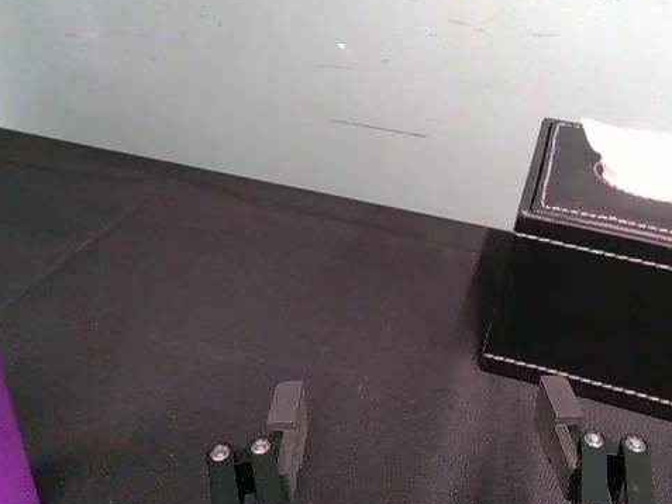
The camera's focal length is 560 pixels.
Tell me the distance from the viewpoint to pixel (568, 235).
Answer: 22.5 cm.
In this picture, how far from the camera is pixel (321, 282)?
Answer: 34.3 cm.
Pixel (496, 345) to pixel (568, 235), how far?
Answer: 7.3 cm.
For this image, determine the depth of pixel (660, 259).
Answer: 21.5 cm.
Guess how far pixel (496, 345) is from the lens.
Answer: 27.1 cm.
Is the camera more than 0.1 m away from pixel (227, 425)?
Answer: Yes.
